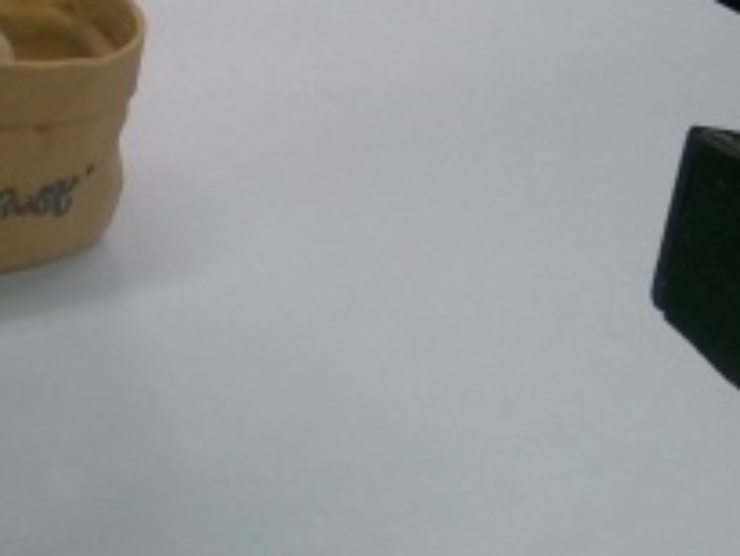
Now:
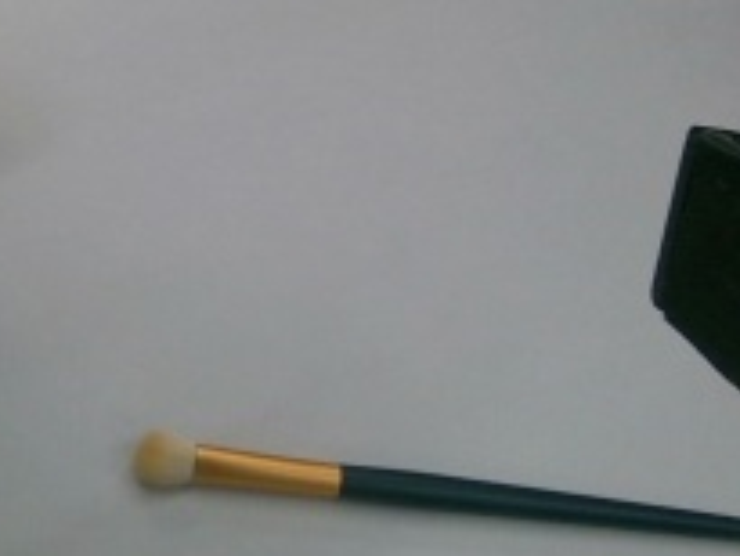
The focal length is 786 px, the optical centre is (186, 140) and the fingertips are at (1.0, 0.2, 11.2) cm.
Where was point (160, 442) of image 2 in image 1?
out of view
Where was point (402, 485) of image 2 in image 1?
out of view
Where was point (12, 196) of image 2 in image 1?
[184, 306]
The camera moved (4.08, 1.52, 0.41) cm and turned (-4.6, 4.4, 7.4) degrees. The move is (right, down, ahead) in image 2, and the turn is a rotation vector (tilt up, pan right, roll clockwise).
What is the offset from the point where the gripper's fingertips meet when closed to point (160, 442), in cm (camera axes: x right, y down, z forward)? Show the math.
In image 1: out of view, so can't triangulate
Depth by eye ~ 18.1 cm
Right of the camera = (x - centre x) * depth / focal length = (160 - 186) * 18.1 / 786 = -0.6 cm
Down from the camera = (y - centre y) * depth / focal length = (442 - 140) * 18.1 / 786 = 7.0 cm
From the fingertips = (right, down, depth) - fingertips = (-0.6, 7.0, 18.1) - (1.0, 0.2, 11.2) = (-1.6, 6.8, 6.9) cm
Between the fingers? no
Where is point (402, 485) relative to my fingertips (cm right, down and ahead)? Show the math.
In image 1: out of view, so can't triangulate
Depth by eye ~ 18.2 cm
Right of the camera = (x - centre x) * depth / focal length = (402 - 186) * 18.2 / 786 = 5.0 cm
Down from the camera = (y - centre y) * depth / focal length = (485 - 140) * 18.2 / 786 = 8.0 cm
From the fingertips = (right, down, depth) - fingertips = (5.0, 8.0, 18.2) - (1.0, 0.2, 11.2) = (4.0, 7.8, 7.0) cm
Between the fingers? no
